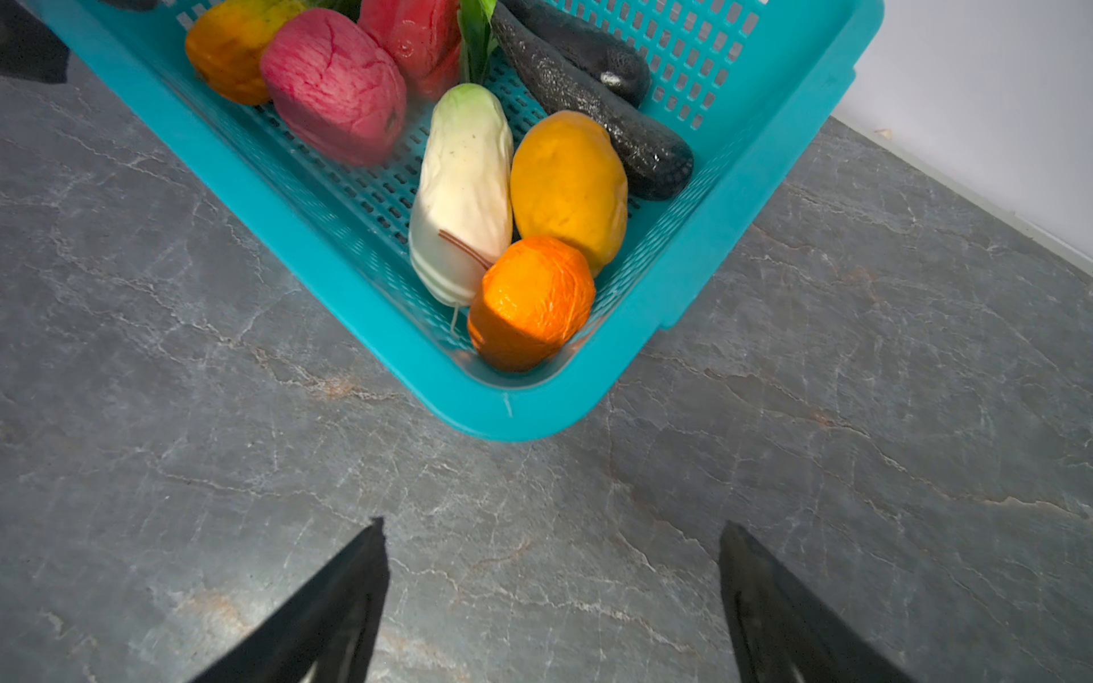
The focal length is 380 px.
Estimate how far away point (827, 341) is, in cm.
23.4
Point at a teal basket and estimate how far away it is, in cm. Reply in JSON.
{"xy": [749, 62], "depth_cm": 21.2}
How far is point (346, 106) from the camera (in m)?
0.200
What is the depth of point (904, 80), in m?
0.283
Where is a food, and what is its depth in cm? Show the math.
Position in the image: (336, 83)
Edges: (294, 132), (379, 47)
Span in pixels = sqrt((379 - 294)^2 + (132 - 47)^2) = 120 px
Physical span ≈ 6.4 cm
Distance = focal length * physical span / span in pixels = 380 * 6.4 / 120 = 20.3 cm
